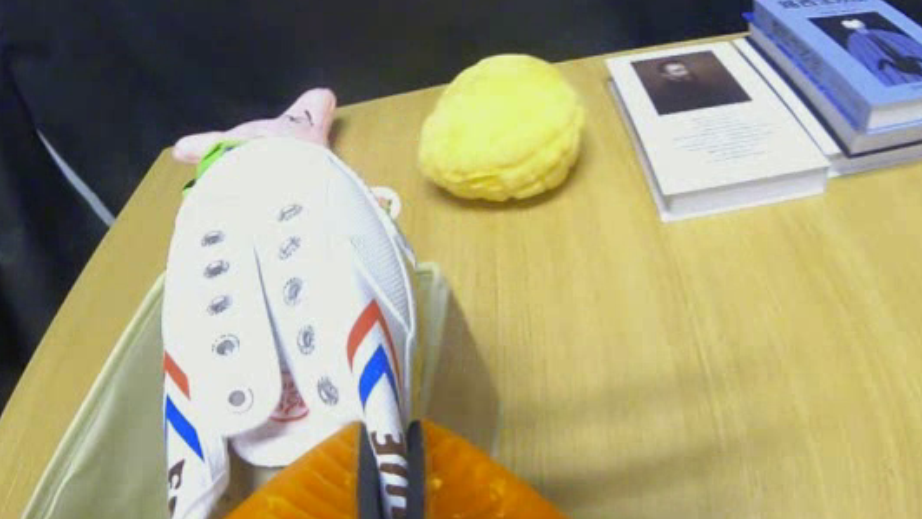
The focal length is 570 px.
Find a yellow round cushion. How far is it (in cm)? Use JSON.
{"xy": [497, 141], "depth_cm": 47.7}
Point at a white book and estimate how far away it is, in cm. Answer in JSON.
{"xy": [730, 153], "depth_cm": 43.9}
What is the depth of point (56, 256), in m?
0.98
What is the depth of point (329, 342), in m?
0.14
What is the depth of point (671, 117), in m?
0.51
